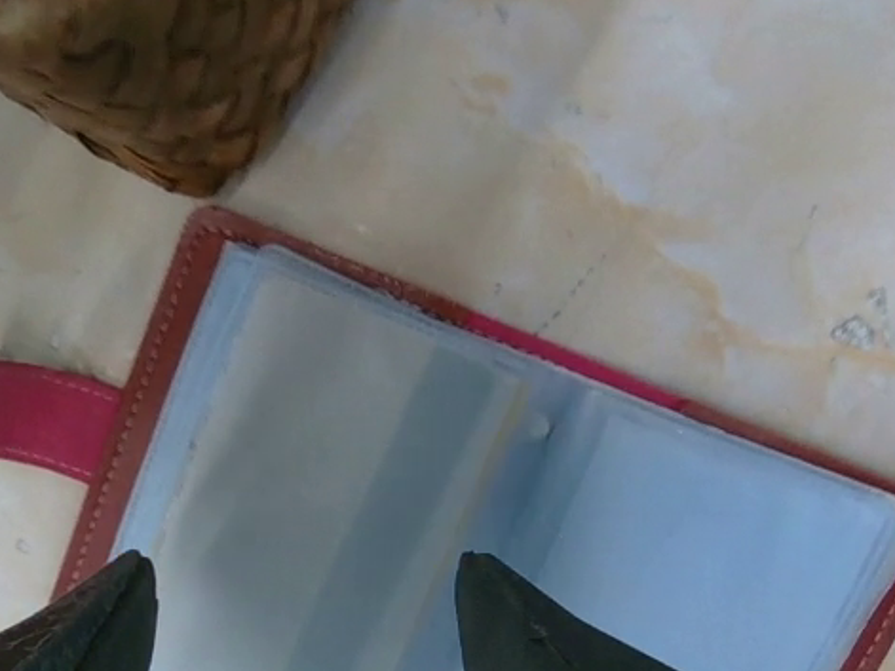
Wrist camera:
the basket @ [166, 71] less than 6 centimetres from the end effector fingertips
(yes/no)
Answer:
no
